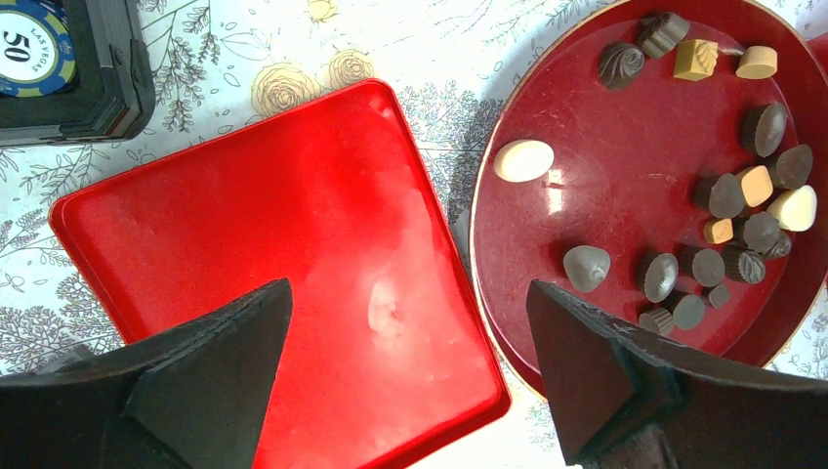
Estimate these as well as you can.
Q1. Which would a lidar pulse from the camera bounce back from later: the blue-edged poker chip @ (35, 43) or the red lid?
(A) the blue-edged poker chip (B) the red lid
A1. B

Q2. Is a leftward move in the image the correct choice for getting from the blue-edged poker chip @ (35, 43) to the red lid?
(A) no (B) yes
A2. A

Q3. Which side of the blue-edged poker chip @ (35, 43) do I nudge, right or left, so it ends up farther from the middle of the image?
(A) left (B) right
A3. B

